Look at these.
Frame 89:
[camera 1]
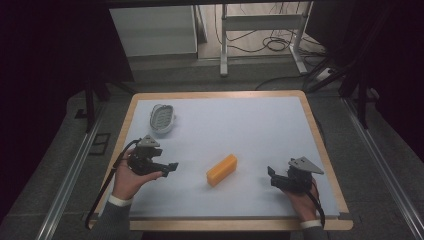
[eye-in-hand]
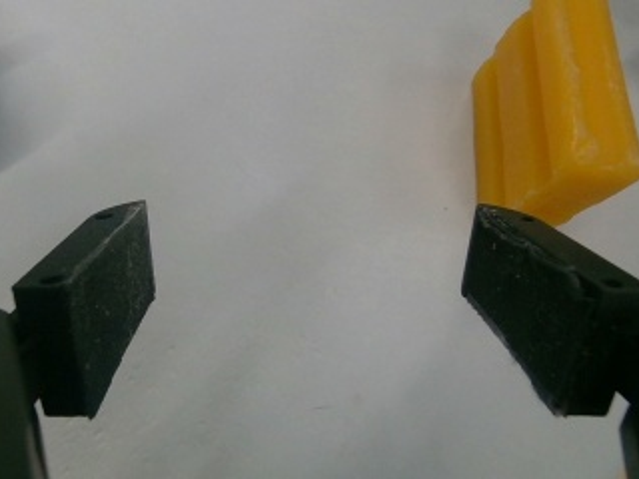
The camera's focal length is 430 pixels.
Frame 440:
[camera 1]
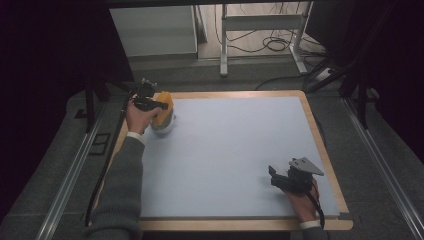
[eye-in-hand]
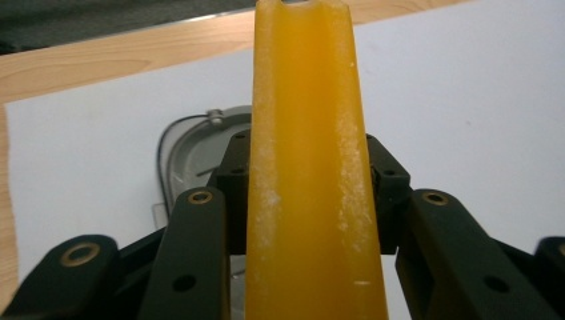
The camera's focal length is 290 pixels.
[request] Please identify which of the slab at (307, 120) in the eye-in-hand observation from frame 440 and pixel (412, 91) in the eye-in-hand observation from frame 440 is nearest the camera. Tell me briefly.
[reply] The slab at (307, 120) in the eye-in-hand observation from frame 440.
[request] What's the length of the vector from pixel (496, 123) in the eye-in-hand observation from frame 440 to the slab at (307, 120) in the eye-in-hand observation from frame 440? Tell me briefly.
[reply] I get 26.1 centimeters.
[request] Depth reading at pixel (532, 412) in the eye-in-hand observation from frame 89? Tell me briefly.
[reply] Somewhere near 19.6 centimeters.
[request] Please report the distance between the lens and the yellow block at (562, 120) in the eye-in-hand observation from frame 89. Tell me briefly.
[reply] Maybe 18.0 centimeters.
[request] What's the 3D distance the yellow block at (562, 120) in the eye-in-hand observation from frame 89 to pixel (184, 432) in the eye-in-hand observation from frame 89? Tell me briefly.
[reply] 19.4 centimeters or so.
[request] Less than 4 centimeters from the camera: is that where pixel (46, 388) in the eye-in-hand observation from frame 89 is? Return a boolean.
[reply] False
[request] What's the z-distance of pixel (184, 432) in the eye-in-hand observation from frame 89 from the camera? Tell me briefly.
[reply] About 16.6 centimeters.
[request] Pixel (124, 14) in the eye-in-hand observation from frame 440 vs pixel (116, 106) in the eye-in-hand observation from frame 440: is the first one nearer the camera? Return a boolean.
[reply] False
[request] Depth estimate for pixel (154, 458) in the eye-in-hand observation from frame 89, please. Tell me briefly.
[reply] Depth: 16.1 centimeters.
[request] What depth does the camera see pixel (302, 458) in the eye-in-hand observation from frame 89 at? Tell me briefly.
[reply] 17.1 centimeters, roughly.
